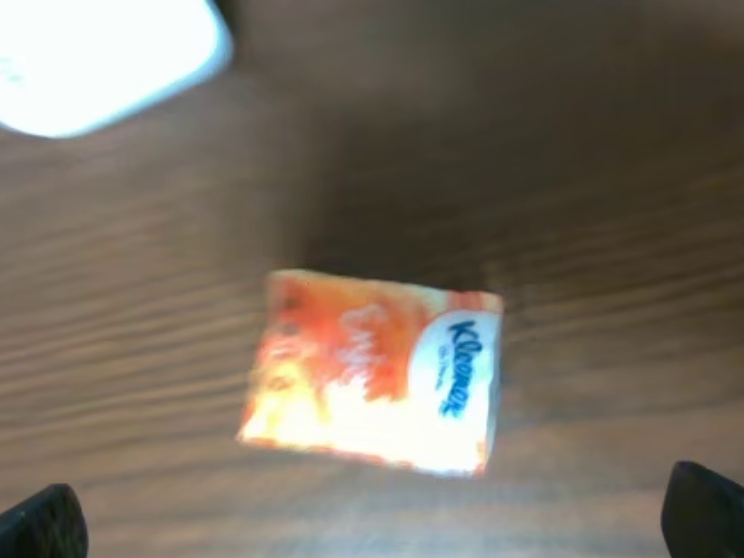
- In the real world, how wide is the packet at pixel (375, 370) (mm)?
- 68 mm
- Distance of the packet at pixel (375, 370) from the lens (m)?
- 0.16 m
